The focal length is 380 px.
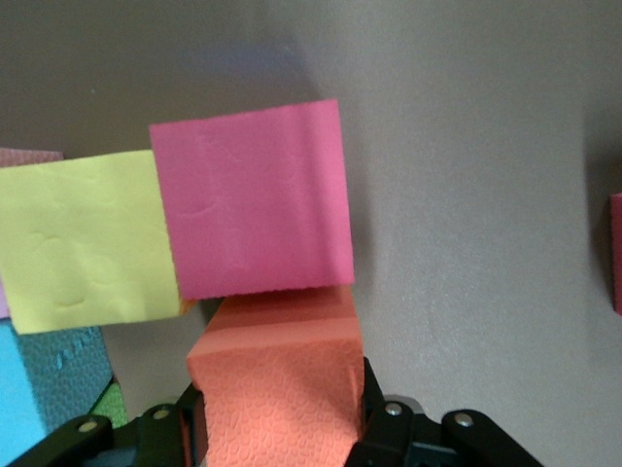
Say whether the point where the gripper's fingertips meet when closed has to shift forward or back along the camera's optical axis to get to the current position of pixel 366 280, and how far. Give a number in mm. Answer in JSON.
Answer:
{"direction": "forward", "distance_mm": 23}

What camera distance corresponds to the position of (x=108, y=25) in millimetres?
169

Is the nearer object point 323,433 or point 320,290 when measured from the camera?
point 323,433

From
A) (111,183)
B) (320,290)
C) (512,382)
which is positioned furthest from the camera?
(512,382)

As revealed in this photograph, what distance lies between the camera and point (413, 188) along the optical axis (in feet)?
0.581

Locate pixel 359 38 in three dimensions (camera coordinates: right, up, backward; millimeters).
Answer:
(20, 87, -166)

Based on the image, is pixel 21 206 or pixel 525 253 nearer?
pixel 21 206

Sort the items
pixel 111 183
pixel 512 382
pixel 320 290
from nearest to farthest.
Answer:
pixel 111 183
pixel 320 290
pixel 512 382

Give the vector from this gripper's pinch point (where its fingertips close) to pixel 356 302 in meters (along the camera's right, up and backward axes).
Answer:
(0.032, 0.026, -0.026)

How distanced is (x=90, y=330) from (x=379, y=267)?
14.7cm

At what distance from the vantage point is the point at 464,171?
175mm

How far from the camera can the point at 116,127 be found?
0.178 metres

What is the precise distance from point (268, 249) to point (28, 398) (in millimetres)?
108

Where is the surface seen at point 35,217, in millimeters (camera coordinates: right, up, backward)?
(-94, 6, -126)

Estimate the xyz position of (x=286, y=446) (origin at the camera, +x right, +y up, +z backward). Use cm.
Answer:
(-0.9, -7.0, -12.5)

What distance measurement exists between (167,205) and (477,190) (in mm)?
136

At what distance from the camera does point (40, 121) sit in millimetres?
179

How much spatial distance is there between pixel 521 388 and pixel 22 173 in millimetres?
239

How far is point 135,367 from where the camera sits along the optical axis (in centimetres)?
20.2

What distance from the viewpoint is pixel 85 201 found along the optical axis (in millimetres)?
125

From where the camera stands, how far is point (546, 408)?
19.6cm

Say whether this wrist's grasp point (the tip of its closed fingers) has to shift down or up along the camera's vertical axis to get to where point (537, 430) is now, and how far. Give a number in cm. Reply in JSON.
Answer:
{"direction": "down", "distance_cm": 4.5}

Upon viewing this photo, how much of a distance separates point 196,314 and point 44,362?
2.63 inches

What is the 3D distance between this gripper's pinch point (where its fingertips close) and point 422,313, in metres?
0.073

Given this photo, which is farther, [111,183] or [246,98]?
[246,98]

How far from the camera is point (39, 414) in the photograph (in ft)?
0.459

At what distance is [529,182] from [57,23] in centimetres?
22.9
